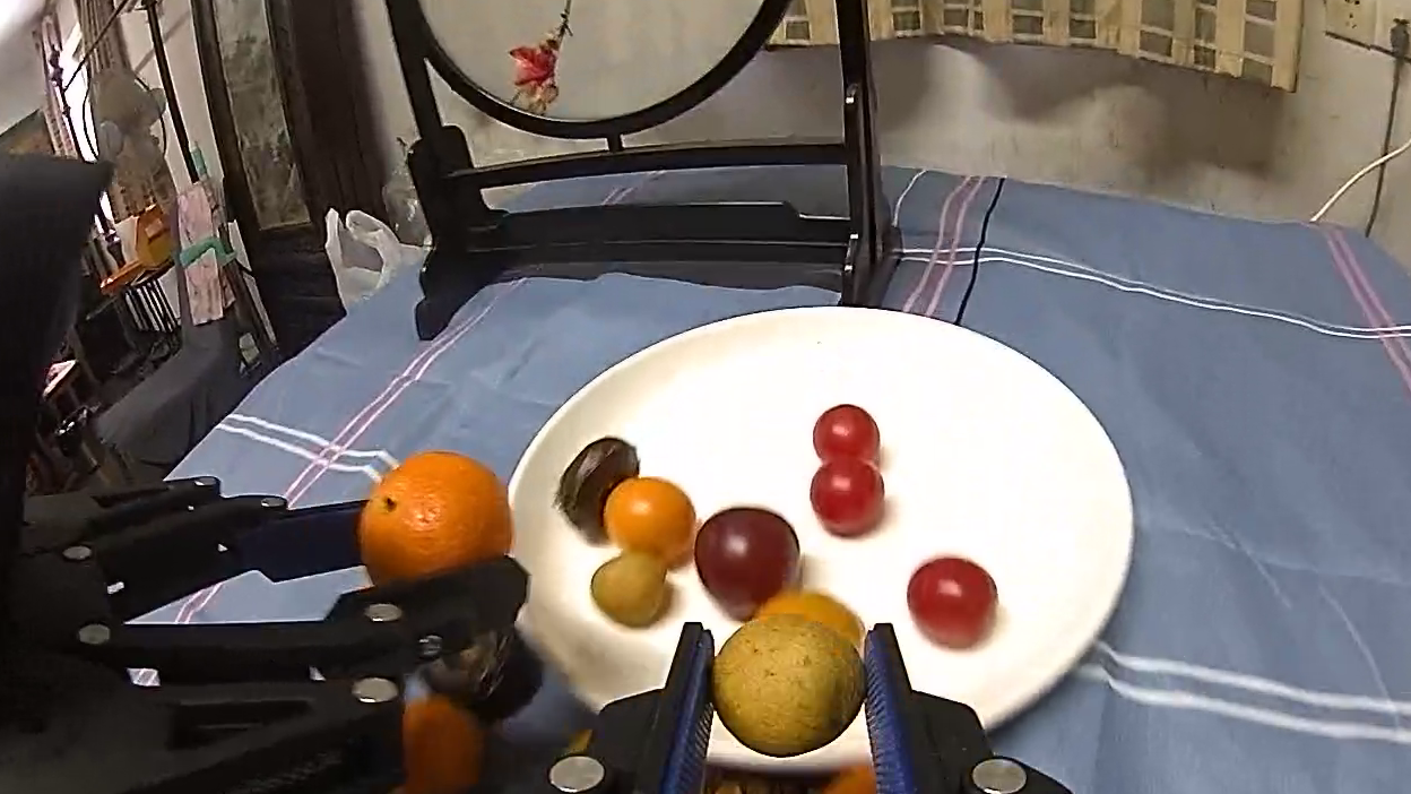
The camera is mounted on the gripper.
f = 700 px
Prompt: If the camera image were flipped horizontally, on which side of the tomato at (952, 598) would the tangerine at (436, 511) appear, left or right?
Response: right

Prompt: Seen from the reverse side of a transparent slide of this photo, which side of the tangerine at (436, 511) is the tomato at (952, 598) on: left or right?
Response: left

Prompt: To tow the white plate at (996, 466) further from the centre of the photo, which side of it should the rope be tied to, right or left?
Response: right

